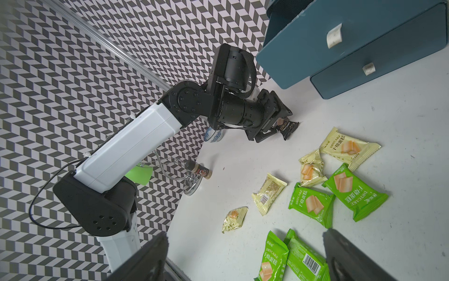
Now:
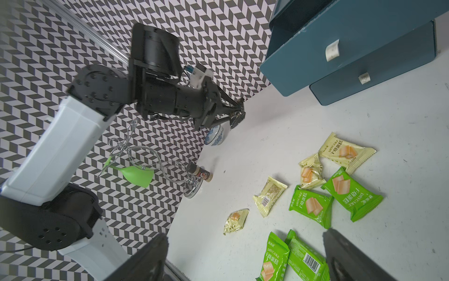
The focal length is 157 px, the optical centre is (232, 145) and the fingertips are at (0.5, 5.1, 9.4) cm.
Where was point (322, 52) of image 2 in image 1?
[323, 38]
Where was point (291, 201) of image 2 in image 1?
[291, 199]
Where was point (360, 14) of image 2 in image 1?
out of view
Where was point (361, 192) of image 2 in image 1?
[365, 190]
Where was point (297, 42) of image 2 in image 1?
[296, 27]
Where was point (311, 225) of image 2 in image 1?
[311, 224]
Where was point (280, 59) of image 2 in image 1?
[277, 47]
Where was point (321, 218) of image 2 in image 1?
[321, 218]
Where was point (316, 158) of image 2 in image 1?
[317, 154]
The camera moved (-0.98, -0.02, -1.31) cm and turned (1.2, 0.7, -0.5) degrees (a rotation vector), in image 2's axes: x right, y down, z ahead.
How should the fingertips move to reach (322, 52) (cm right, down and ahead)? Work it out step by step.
In image 1: (323, 38)
Lens distortion: small
With the camera's turn undone = (323, 38) rotated by (-1.2, -0.7, 0.5) degrees = (320, 44)
Disparity in y = 44 - 52 = -8 px, too small to triangulate
Depth: about 19.7 cm
Right of the camera: about 11.3 cm
Down from the camera: about -10.9 cm
From the fingertips = (right, down, depth) - fingertips = (11.3, -10.9, 19.7) - (0.5, 5.1, 9.4) = (10.8, -16.0, 10.3) cm
Between the fingers? no
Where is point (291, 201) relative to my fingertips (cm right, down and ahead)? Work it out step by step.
In image 1: (291, 199)
Lens distortion: small
With the camera's turn undone = (291, 199) rotated by (-1.2, -0.7, 0.5) degrees = (289, 203)
Disparity in x = 289 - 291 = -2 px, too small to triangulate
Depth: about 30.6 cm
Right of the camera: about 11.6 cm
Down from the camera: about 10.2 cm
From the fingertips = (right, down, depth) - fingertips = (11.6, 10.2, 30.6) - (0.5, 5.1, 9.4) = (11.1, 5.1, 21.2) cm
Between the fingers? no
